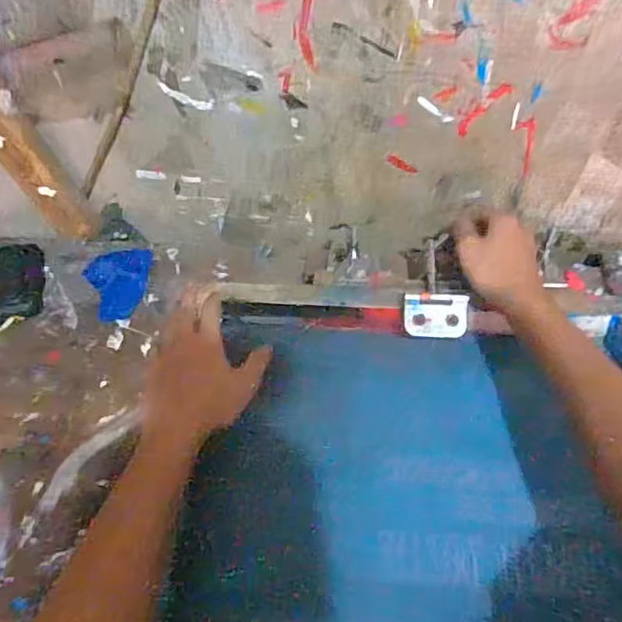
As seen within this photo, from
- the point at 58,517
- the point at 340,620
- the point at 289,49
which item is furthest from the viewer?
the point at 289,49

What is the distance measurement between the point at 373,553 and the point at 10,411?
36.8 centimetres

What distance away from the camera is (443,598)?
0.445m

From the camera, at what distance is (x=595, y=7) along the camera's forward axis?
49.3cm

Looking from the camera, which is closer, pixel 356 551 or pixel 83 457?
pixel 356 551

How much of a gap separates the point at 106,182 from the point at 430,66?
1.282 feet

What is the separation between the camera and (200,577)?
0.456 meters

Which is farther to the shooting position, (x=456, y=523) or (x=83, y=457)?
(x=83, y=457)

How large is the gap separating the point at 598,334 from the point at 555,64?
257 millimetres

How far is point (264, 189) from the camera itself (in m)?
0.692

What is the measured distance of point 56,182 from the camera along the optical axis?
0.675 m

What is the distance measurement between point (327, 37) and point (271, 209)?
225 mm

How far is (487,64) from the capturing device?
0.542m

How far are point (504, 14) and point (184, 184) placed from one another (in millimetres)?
387

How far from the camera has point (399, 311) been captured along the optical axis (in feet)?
1.911

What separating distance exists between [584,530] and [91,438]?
426 millimetres

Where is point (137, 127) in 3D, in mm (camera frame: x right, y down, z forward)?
(-192, -202, 645)

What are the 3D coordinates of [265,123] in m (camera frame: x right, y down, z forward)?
(-0.049, -0.200, 0.621)

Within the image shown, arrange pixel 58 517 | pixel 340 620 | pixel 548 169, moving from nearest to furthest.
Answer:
pixel 340 620, pixel 58 517, pixel 548 169

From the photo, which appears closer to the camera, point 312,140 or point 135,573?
point 135,573

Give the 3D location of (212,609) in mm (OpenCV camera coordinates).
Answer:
(-74, 227, 444)

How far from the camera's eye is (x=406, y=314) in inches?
22.39

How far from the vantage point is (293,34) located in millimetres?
540
